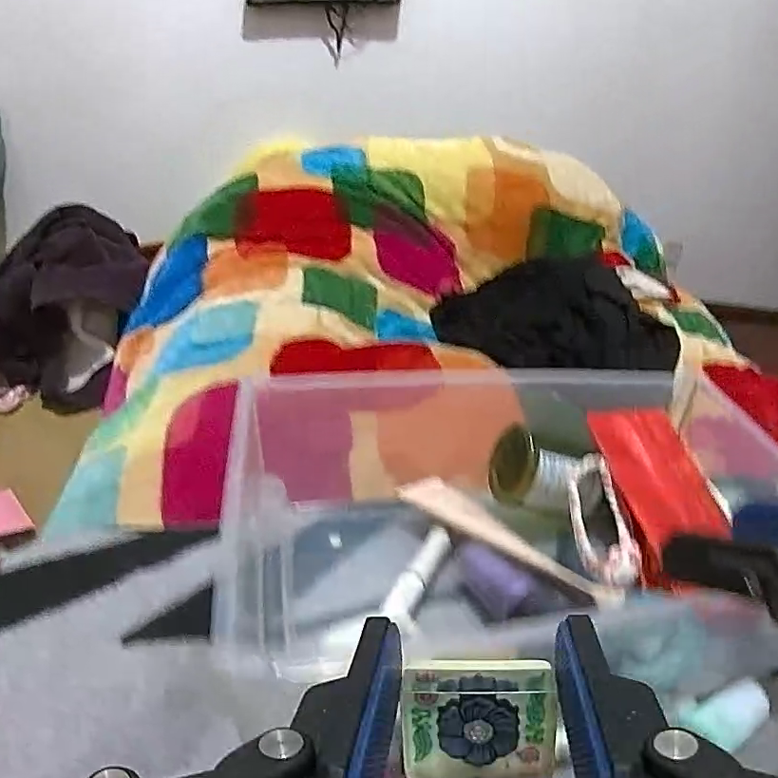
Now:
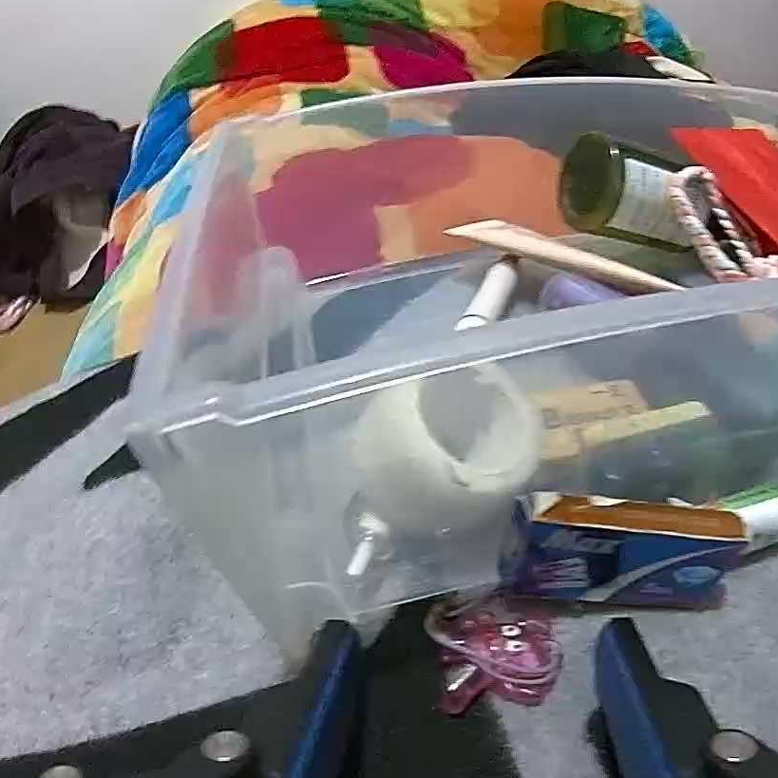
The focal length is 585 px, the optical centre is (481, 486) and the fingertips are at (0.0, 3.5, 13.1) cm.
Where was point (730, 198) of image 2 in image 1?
[618, 483]
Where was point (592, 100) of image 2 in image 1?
[525, 388]
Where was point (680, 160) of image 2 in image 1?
[586, 446]
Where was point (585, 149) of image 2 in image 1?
[512, 438]
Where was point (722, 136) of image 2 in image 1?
[627, 420]
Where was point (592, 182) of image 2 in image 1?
[513, 469]
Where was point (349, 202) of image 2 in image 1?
[330, 440]
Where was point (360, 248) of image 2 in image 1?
[334, 483]
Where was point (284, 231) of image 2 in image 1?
[279, 460]
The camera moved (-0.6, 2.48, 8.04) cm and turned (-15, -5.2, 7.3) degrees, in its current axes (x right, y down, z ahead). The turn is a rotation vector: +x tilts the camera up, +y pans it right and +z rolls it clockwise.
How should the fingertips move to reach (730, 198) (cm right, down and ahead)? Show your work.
In image 1: (618, 483)
Lens distortion: too large to triangulate
Depth by eye ≈ 18.5 cm
Right of the camera ≈ 9.3 cm
Down from the camera ≈ -10.8 cm
From the fingertips = (right, down, depth) - fingertips = (9.3, -10.8, 18.5) - (0.0, 3.5, 13.1) = (9.3, -14.3, 5.4) cm
Between the fingers? no
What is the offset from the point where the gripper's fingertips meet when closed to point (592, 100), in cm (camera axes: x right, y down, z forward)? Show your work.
In image 1: (525, 388)
Lens distortion: too large to triangulate
Depth by eye ≈ 18.8 cm
Right of the camera ≈ 4.3 cm
Down from the camera ≈ -15.0 cm
From the fingertips = (right, down, depth) - fingertips = (4.3, -15.0, 18.8) - (0.0, 3.5, 13.1) = (4.3, -18.5, 5.7) cm
Between the fingers? no
